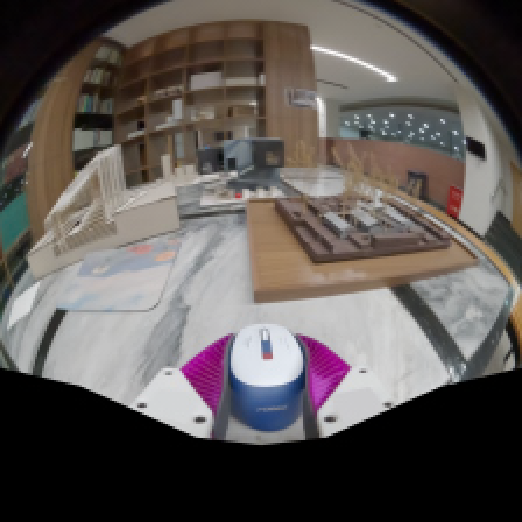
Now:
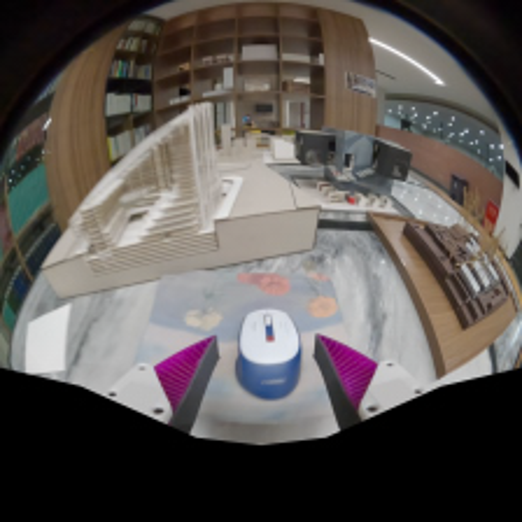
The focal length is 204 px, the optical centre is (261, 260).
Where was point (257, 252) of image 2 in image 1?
[140, 233]
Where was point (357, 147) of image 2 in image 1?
[237, 151]
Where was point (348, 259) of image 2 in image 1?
[204, 231]
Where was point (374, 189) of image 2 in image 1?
[261, 183]
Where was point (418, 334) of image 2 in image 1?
[241, 268]
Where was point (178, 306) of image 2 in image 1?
[91, 266]
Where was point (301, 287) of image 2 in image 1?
[159, 249]
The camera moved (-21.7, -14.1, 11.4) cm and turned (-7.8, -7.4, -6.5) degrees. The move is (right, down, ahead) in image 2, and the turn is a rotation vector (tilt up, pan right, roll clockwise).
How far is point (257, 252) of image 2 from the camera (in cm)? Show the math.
Match in image 1: (140, 233)
Lens distortion: too large to triangulate
Depth by eye ≈ 33.6 cm
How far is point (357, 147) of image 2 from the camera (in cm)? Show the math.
Match in image 1: (237, 151)
Lens distortion: too large to triangulate
Depth by eye ≈ 44.2 cm
